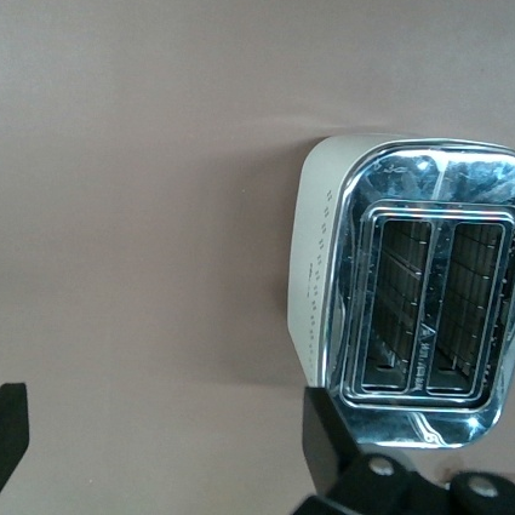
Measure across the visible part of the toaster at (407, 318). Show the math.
Real size ≈ 23.8 cm
Endpoints: (393, 444), (428, 139)
Size in the image = √((428 − 393)² + (444 − 139)²) = 307 px
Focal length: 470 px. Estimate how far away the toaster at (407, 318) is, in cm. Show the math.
Distance = focal length × real size ÷ size in the image = 470 × 23.8 ÷ 307 = 36.4 cm
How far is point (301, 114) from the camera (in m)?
0.496
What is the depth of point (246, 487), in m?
0.601
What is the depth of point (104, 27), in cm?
47.9
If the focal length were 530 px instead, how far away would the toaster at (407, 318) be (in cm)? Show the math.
Distance = focal length × real size ÷ size in the image = 530 × 23.8 ÷ 307 = 41.1 cm
